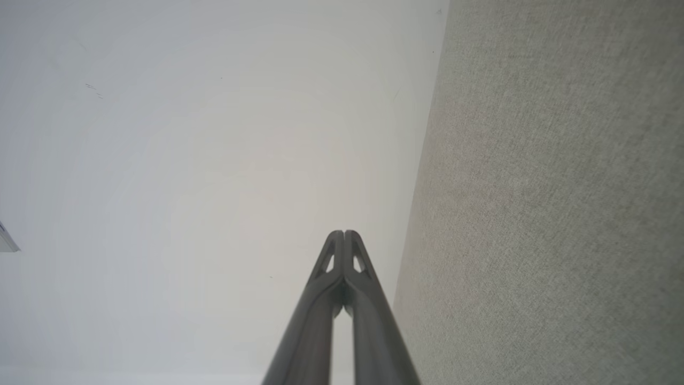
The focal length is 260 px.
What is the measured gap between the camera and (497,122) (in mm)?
194

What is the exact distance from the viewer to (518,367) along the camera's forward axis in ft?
0.566

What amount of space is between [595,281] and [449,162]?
0.576ft

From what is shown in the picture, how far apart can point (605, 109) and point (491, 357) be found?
0.617ft

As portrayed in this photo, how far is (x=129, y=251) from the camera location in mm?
561

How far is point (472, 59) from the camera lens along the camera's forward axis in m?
0.236

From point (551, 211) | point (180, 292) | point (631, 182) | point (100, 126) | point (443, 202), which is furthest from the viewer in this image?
point (180, 292)

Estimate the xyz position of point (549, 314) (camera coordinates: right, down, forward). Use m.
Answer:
(0.122, 0.071, 0.149)

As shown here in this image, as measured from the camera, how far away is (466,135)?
0.244m

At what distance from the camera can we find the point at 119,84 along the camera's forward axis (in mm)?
438

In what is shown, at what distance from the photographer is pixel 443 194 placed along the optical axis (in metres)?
0.296

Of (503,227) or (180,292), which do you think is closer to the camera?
(503,227)

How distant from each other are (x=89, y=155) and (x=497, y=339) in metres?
0.682

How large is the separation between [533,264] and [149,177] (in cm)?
60.4

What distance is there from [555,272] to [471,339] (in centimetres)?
12.2

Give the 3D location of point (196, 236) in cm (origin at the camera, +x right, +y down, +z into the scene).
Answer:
(-31.1, 9.5, 56.4)

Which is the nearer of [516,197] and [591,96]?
[591,96]

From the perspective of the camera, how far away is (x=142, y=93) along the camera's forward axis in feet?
1.467

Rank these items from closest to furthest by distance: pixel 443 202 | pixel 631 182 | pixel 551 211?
pixel 631 182, pixel 551 211, pixel 443 202

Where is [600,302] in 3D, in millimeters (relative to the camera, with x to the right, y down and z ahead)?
(124, 53, 119)

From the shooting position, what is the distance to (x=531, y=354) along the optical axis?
161 millimetres

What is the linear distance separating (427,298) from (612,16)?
316 mm

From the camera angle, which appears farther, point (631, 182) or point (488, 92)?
point (488, 92)
